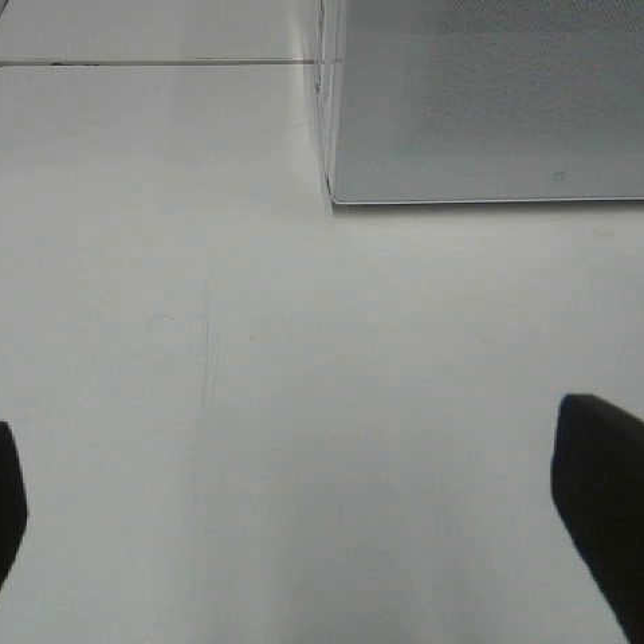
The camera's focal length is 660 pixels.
Reaching the microwave located at 448,99 means the fingers travel 5 inches right, 1 inch up and 15 inches forward.
